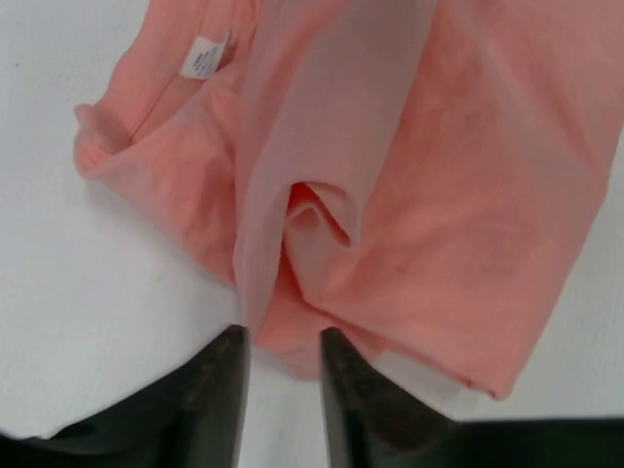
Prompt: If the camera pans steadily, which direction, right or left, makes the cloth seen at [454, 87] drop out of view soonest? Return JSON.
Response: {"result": "left"}

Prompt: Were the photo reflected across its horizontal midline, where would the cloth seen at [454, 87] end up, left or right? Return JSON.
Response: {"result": "right"}

